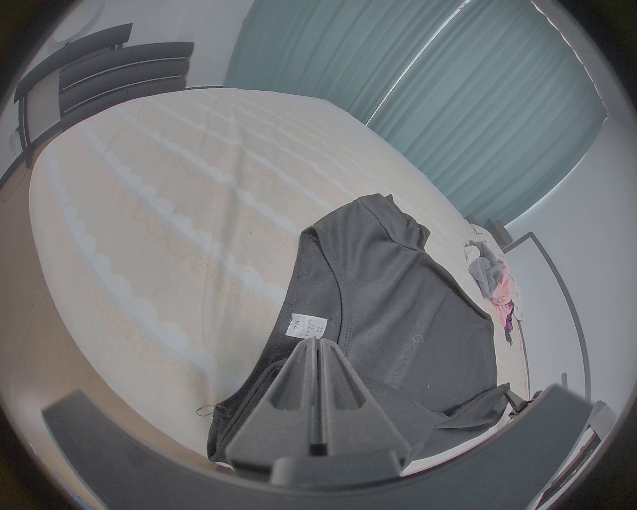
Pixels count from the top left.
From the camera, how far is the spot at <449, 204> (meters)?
Somewhere near 0.975 meters.
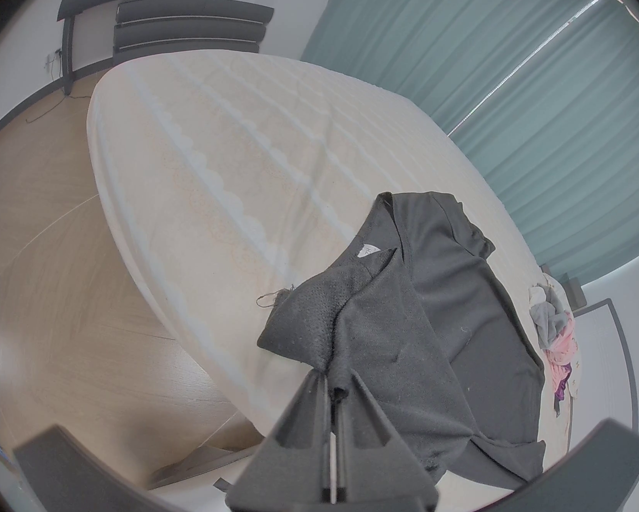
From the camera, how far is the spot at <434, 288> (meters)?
Somewhere near 0.207 meters.
